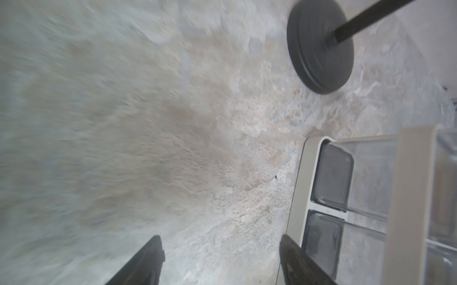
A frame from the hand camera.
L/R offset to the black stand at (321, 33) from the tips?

For the fingers to line up with the black stand at (321, 33), the hand should shift 11.4cm to the right.

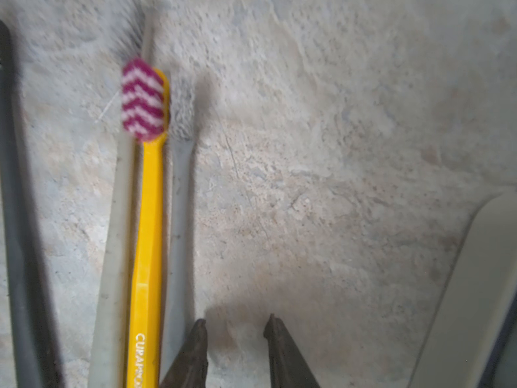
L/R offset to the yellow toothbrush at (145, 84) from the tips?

For the fingers to line up with the yellow toothbrush at (145, 84), the hand should shift 3.3cm to the left.

